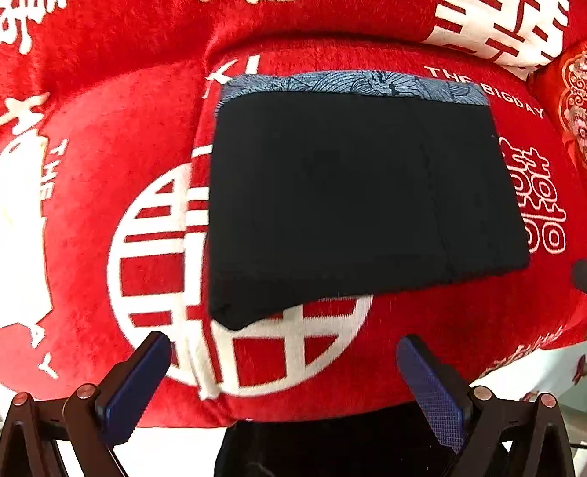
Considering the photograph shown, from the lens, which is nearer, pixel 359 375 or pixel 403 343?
pixel 403 343

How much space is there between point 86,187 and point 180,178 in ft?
0.41

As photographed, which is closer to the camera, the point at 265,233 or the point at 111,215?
the point at 265,233

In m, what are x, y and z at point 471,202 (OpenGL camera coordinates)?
(0.140, 0.030, -0.180)

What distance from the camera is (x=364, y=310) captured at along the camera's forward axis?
0.23 m

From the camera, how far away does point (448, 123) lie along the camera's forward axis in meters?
0.19

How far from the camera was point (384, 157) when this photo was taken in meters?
0.18

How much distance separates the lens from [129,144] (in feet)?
0.92

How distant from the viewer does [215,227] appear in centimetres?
17.9

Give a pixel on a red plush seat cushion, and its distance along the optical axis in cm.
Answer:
[104,167], 26.6 cm

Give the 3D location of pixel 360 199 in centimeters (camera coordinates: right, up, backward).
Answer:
(4.5, 2.6, -17.8)

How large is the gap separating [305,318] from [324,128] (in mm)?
159

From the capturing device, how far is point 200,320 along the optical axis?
238 mm

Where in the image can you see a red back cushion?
[280, 9]

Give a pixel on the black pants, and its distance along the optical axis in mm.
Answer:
[351, 193], 179 mm

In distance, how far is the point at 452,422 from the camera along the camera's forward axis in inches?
2.26

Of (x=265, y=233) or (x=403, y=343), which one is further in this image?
(x=265, y=233)

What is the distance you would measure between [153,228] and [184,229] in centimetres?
3.5

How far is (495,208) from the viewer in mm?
180

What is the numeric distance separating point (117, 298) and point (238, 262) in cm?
16.4
